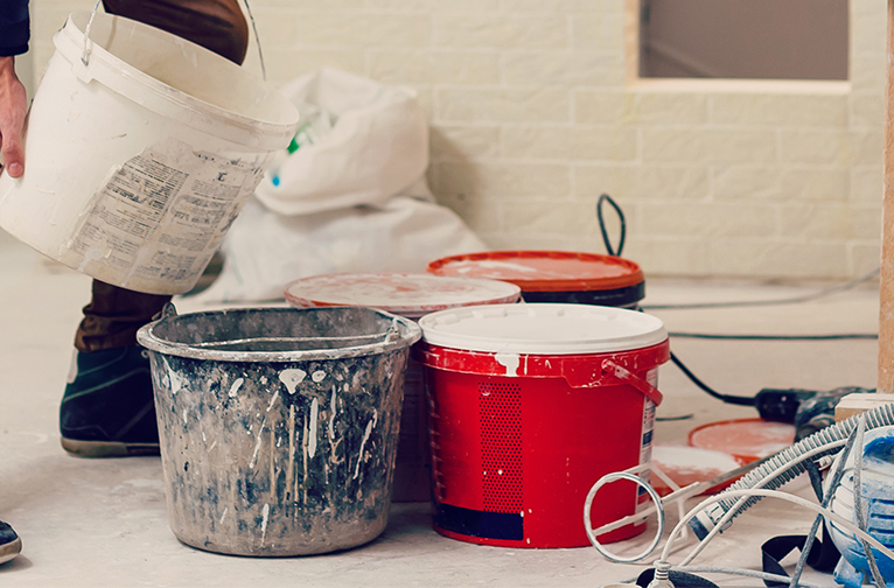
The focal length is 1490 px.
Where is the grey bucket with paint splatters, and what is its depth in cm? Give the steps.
Position in the image: (279, 424)
Edges: (179, 538), (377, 312)
Size in pixels = sqrt((377 - 179)^2 + (538 - 312)^2) = 300 px
Actual size: about 34.1 cm
Distance from the camera = focal length * actual size / size in pixels = 1490 * 34.1 / 300 = 169.4 cm
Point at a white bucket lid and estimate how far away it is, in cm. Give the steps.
Position in the image: (543, 329)
Edges: (419, 324), (666, 331)
Size in pixels = sqrt((666 - 419)^2 + (331 - 324)^2) = 247 px
Actual size: about 29.8 cm
Distance from the camera = focal length * actual size / size in pixels = 1490 * 29.8 / 247 = 179.8 cm
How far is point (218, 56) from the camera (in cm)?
198.5
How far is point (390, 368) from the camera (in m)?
1.713
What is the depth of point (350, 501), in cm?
170.5
